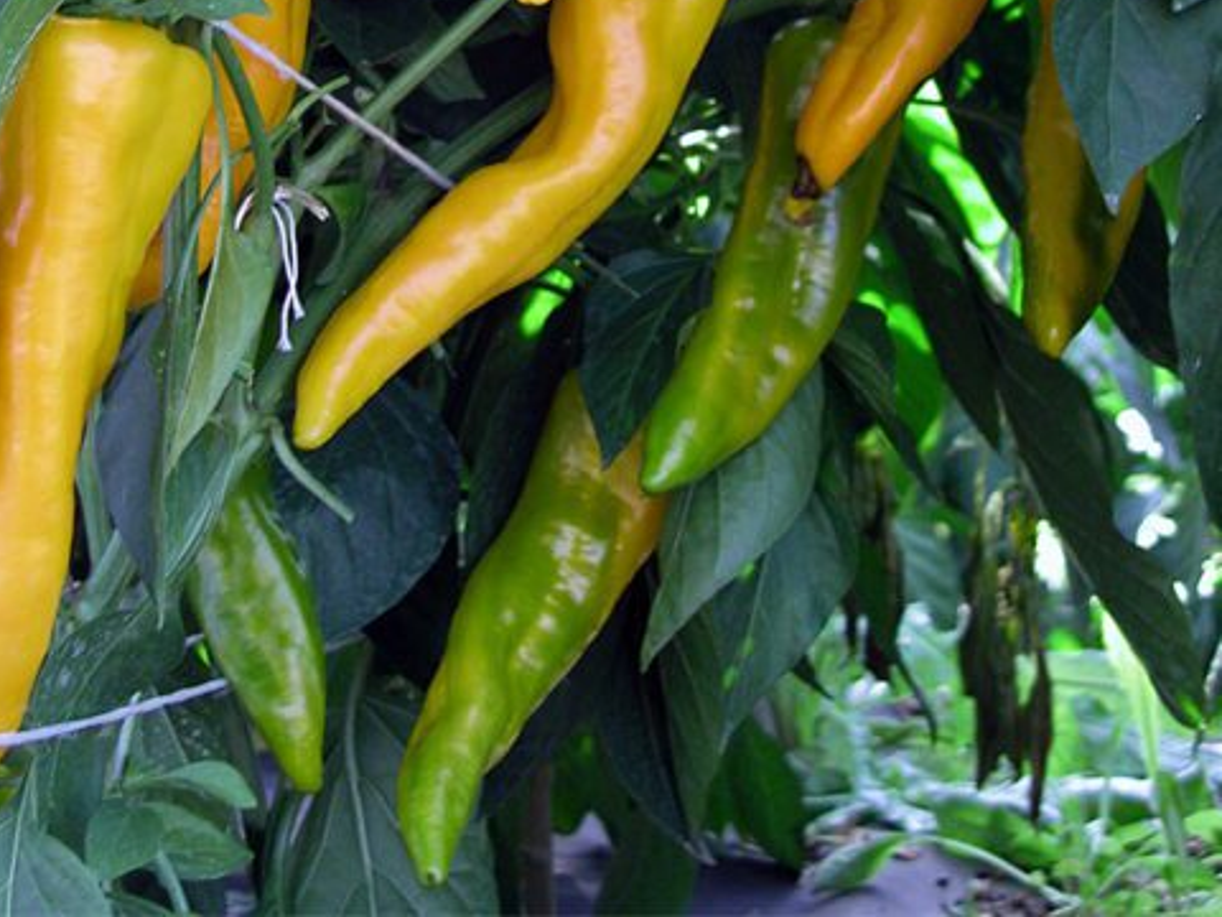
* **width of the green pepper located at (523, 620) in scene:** 0.04 metres
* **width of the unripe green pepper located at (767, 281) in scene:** 0.04 metres
